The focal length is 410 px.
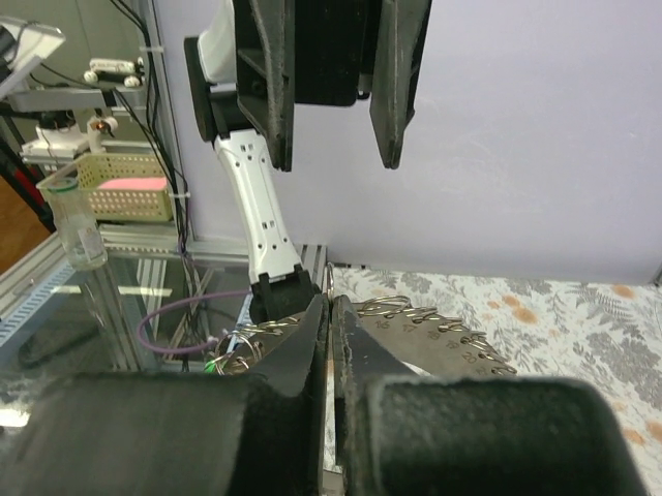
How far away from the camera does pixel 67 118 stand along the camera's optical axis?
1208 mm

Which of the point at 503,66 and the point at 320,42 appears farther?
the point at 503,66

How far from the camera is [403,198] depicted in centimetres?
79.3

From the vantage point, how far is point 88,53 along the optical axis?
2.191m

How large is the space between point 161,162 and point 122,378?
80.1 centimetres

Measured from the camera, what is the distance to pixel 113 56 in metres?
2.198

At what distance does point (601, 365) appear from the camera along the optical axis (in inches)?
24.02

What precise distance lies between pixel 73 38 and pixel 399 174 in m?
2.303

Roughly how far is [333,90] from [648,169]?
0.778 m

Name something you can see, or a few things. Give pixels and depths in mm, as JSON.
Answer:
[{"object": "cream basket", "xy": [112, 196], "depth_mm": 883}]

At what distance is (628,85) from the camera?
2.151 feet

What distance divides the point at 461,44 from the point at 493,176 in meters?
0.241

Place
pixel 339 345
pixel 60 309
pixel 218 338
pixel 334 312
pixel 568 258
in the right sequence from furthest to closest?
pixel 568 258
pixel 60 309
pixel 218 338
pixel 334 312
pixel 339 345

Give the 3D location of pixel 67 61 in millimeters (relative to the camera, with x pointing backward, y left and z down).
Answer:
(-2228, 1486, -1066)

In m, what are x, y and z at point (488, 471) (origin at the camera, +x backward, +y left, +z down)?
(-0.030, -0.011, 0.016)

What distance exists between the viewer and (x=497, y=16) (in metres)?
0.614

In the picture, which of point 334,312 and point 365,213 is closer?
point 334,312

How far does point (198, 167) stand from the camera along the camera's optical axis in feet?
2.533
